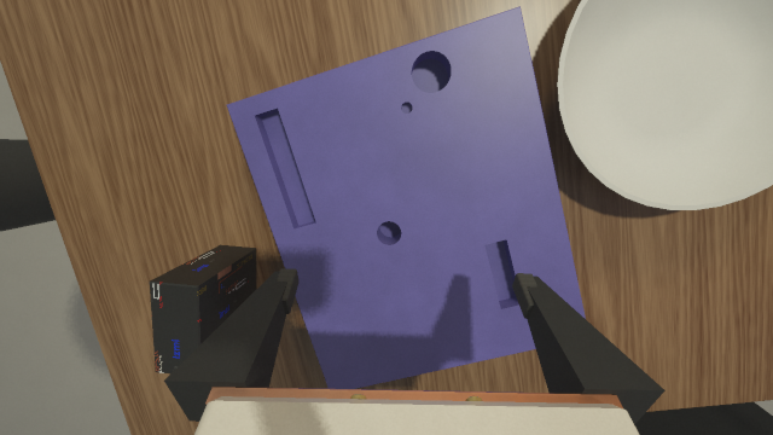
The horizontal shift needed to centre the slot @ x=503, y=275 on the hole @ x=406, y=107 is 12 cm.
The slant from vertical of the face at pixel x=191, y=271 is 0 deg.
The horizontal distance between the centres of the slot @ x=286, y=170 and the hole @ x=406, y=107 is 9 cm.
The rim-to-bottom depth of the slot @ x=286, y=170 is 1 cm.
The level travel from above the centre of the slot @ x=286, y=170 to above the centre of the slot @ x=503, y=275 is 16 cm.
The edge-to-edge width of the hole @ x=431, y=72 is 2 cm.
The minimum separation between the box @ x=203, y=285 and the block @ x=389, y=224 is 3 cm.
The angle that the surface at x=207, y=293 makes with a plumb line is 0 deg.
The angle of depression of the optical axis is 78 deg.
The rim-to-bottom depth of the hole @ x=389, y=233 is 2 cm.
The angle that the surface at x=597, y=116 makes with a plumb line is 64 deg.
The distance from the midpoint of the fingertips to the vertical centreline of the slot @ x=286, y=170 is 9 cm.
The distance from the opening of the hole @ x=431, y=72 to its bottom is 2 cm.
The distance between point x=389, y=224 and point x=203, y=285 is 12 cm.
